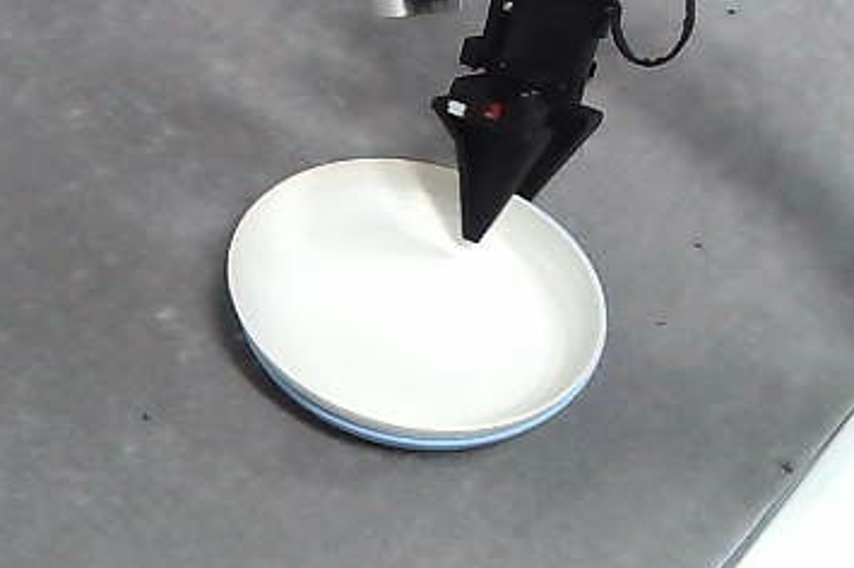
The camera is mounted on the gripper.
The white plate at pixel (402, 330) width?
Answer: Just about 8.0 in.
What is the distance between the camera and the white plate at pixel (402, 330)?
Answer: It's roughly 23.1 in from the lens.
